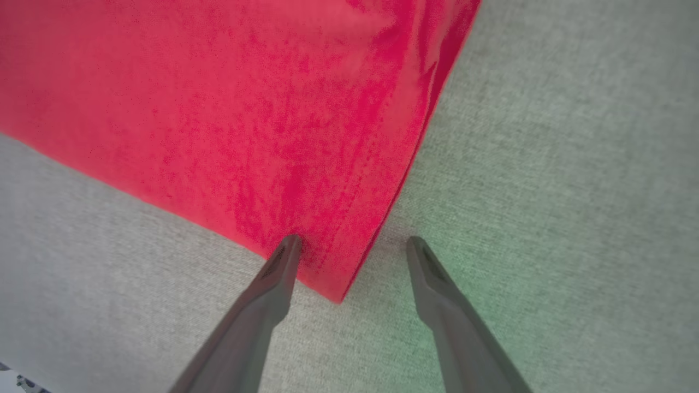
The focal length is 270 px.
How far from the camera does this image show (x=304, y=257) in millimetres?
110

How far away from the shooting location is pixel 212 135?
0.105 m

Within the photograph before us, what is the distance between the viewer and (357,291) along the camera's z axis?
0.112 metres

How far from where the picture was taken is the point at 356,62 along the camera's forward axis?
9.2 cm

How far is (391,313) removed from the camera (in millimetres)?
112

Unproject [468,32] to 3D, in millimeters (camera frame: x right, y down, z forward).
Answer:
(41, -63, 91)

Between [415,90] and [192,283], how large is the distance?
0.405 feet

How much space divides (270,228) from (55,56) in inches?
4.61

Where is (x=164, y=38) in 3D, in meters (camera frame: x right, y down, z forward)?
(-0.070, -0.067, 0.099)

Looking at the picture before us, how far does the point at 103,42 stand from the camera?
0.102 metres

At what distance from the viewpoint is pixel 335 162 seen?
3.94 inches

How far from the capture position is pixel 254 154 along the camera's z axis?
0.341 ft

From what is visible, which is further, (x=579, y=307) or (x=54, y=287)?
(x=54, y=287)

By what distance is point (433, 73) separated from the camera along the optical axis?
90 millimetres

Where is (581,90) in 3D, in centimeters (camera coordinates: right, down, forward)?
(8.1, -4.4, 9.1)

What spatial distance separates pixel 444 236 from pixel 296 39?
89mm

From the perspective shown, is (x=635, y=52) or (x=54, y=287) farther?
(x=54, y=287)

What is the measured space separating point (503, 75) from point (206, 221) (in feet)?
0.419

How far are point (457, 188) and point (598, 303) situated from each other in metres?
0.071

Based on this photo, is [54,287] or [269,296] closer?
[269,296]

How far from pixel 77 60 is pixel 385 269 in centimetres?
15.3
